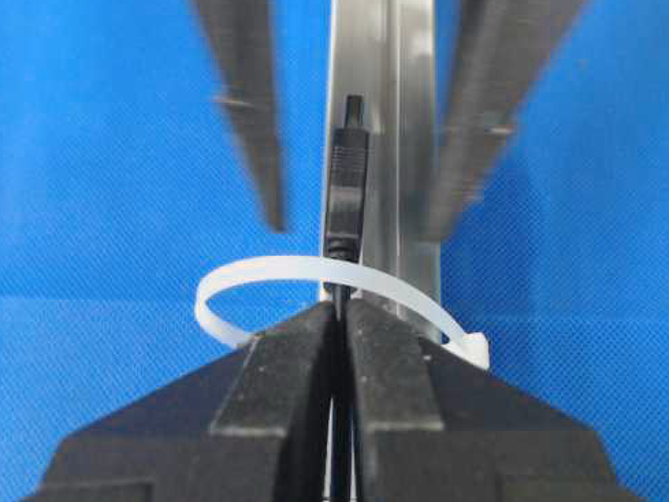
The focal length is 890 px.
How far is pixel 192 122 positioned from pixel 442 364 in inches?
6.89

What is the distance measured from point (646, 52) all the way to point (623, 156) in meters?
0.04

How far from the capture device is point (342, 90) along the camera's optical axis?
242mm

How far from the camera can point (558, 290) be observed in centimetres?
24.0

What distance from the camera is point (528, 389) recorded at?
0.23m

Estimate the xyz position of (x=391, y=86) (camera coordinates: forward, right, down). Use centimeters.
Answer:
(24.2, 1.6, -4.4)

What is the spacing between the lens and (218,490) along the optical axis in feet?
0.24

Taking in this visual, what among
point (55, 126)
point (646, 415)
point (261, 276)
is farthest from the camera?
point (55, 126)

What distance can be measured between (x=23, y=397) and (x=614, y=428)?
0.489ft

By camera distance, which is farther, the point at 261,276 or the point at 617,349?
the point at 617,349

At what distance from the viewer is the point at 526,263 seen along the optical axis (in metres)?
0.24

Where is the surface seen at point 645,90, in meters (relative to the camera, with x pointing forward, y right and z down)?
(0.275, 0.096, -0.049)

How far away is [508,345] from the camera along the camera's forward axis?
0.23 m

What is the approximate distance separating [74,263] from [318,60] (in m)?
0.10

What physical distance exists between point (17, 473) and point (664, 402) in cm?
16.2

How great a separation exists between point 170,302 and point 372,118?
73 mm

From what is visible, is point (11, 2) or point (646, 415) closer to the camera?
point (646, 415)

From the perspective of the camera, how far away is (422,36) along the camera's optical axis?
9.84 inches

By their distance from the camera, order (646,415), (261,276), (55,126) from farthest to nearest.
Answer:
(55,126)
(646,415)
(261,276)

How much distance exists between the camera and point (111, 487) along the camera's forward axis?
0.07 metres

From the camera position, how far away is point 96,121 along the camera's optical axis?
0.27 meters

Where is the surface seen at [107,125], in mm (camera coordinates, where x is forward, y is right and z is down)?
(266, -67, -37)

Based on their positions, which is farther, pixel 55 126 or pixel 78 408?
pixel 55 126
